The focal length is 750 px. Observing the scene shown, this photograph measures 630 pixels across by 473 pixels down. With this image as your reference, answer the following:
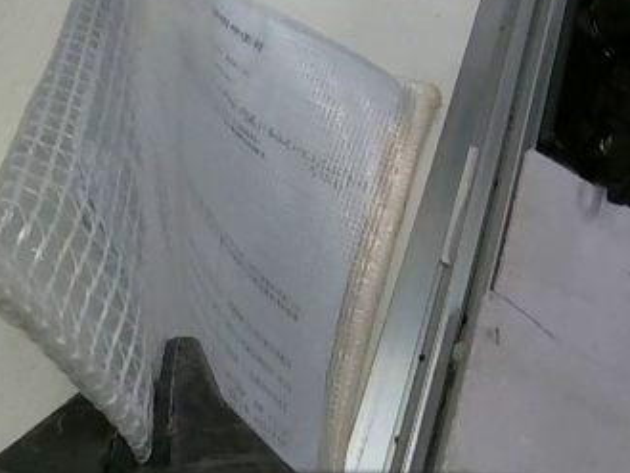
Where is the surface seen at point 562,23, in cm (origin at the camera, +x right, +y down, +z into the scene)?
(14.1, -12.3, 47.0)

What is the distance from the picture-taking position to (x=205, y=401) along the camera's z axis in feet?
0.341

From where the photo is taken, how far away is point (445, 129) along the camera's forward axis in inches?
16.28

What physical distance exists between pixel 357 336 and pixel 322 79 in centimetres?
13.2

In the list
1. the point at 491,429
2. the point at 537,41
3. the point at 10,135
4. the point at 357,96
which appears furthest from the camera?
the point at 537,41

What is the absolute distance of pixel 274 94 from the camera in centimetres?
37.0

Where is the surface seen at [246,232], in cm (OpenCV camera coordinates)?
(-3.1, -0.2, 33.1)

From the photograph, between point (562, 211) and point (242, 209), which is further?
point (562, 211)

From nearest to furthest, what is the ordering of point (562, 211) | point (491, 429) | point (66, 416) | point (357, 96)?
point (66, 416), point (491, 429), point (357, 96), point (562, 211)

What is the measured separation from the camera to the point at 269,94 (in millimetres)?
368

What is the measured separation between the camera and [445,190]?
1.317 feet

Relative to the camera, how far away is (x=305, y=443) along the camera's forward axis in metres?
0.309

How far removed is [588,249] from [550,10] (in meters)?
0.148

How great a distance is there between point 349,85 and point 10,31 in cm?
16.8

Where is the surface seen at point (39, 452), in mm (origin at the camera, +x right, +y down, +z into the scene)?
(-32, 25, 82)

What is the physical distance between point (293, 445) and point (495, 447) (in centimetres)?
10.2

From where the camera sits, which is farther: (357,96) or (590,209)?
(590,209)

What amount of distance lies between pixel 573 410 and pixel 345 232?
0.459 ft

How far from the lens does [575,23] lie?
47.4 centimetres

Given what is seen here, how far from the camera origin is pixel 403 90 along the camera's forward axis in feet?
1.334

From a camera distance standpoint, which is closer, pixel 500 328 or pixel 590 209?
pixel 500 328

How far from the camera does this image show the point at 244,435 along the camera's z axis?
0.091m

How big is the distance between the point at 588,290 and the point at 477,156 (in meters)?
0.089
